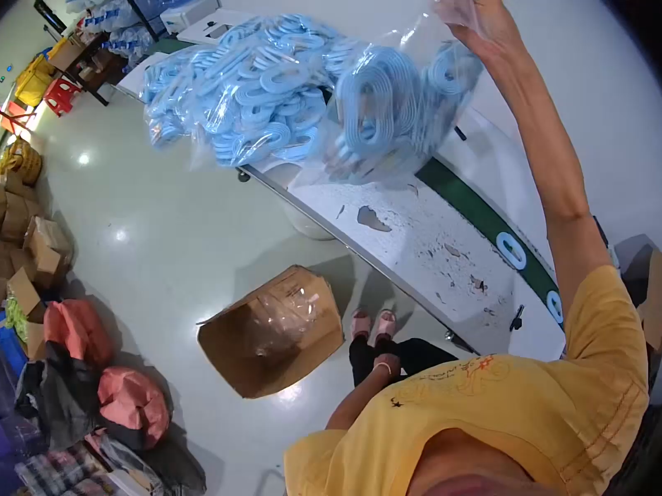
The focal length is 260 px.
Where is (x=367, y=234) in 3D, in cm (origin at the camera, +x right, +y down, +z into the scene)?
(7.3, -2.8, 51.3)

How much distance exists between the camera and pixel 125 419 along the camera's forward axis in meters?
0.807

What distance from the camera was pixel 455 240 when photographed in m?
0.521

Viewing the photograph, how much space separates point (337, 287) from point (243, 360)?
0.606 m

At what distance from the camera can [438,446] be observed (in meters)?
0.143

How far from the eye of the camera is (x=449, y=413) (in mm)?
180

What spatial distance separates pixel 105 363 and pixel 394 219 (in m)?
1.837

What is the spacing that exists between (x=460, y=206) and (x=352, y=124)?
1.951 feet

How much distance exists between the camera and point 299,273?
131.4 cm

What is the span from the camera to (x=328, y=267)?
1.338 m

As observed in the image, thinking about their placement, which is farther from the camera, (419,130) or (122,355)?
(122,355)

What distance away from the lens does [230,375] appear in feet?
3.063

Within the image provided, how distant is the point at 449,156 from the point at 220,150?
0.533m

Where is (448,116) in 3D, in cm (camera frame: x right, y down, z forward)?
(17.9, -19.8, 32.0)

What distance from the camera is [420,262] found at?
0.507m

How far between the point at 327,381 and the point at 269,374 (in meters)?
0.405

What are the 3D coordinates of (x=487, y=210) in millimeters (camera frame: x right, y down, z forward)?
(476, -117, 667)

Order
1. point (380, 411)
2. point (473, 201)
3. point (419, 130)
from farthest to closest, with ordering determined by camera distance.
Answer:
1. point (473, 201)
2. point (419, 130)
3. point (380, 411)

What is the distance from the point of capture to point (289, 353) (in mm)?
1152

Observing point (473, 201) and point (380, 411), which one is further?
point (473, 201)

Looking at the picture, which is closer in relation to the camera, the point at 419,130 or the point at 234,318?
the point at 419,130

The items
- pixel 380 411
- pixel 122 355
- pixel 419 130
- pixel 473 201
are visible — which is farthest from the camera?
pixel 122 355

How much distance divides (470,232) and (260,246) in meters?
1.069
